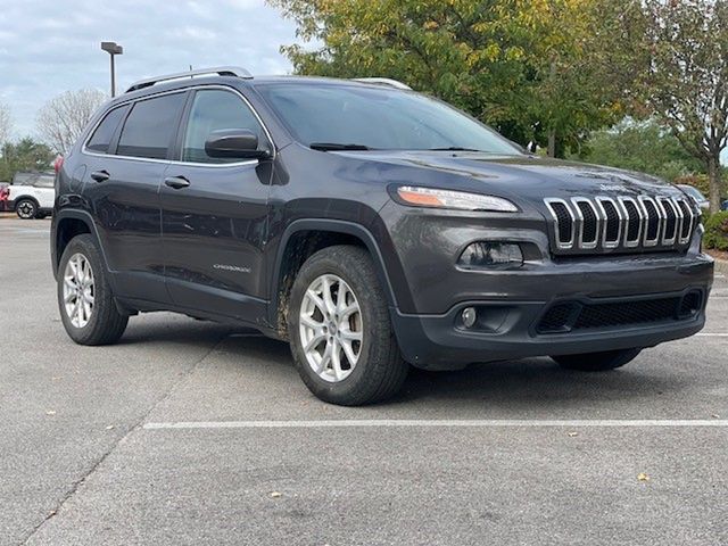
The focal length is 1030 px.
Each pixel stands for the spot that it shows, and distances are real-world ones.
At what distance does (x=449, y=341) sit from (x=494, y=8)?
18627 millimetres

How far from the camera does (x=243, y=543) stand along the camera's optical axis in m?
3.37

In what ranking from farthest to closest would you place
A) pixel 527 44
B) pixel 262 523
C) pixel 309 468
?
pixel 527 44, pixel 309 468, pixel 262 523

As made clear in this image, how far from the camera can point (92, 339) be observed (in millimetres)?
7262

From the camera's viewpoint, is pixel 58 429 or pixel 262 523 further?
pixel 58 429

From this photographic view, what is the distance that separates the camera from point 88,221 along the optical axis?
23.8ft

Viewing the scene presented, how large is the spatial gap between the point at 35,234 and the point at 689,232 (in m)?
21.4

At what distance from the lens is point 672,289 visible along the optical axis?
518 cm

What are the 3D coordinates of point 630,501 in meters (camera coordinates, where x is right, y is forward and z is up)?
(0.96, 3.72, -0.82)

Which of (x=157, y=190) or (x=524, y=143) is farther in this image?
(x=524, y=143)

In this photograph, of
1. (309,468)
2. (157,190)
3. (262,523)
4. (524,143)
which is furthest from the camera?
(524,143)

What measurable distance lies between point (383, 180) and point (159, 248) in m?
2.04

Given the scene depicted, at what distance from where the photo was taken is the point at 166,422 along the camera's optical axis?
500cm

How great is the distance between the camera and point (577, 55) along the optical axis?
20984 mm

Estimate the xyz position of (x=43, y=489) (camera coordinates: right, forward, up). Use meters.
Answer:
(-1.23, 3.96, -0.83)

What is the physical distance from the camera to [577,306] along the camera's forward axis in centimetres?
484

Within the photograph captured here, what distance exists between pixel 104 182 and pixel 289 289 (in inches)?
81.3

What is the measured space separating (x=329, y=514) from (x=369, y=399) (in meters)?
1.58

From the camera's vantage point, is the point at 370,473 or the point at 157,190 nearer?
the point at 370,473

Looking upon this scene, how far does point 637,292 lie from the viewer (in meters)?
4.99

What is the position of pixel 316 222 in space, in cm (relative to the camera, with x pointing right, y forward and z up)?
(-24, 526, 26)

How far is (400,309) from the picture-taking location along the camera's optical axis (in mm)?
4879

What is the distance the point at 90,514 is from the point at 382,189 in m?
2.10
